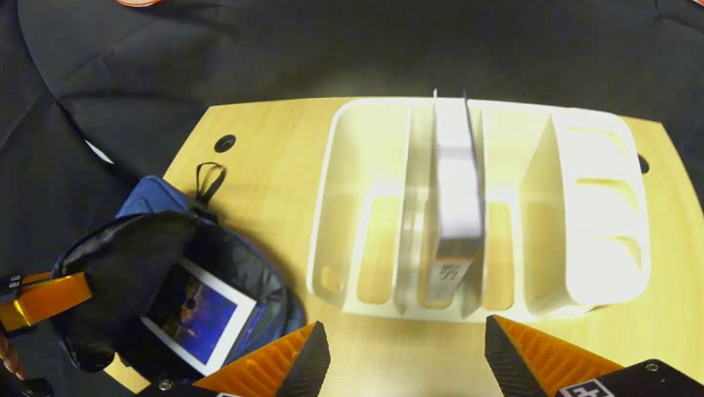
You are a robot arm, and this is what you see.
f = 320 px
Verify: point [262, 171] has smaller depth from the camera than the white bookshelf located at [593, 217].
nope
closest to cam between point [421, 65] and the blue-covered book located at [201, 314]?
It's the blue-covered book located at [201, 314].
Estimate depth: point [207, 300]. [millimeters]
I'd estimate 392 millimeters.
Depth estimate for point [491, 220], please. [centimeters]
Its depth is about 40.2 centimeters.
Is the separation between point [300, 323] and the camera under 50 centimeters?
yep
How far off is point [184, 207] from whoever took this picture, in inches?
It's 16.1 inches away.
